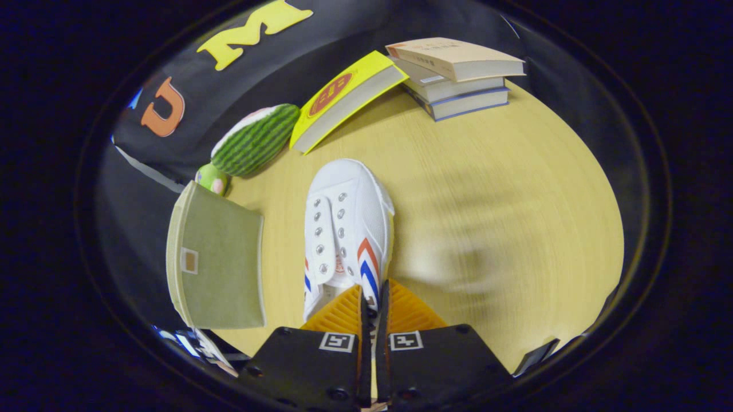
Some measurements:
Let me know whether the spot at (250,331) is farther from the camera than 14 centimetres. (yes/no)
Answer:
Yes.
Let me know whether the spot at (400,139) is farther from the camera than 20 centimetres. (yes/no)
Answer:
Yes.
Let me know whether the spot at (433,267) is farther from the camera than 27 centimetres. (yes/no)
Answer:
No.
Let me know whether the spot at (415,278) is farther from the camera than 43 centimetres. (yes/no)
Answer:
No.
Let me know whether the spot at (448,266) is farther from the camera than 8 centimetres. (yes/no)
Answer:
Yes.
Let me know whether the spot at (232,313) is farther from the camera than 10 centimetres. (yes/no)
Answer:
Yes.
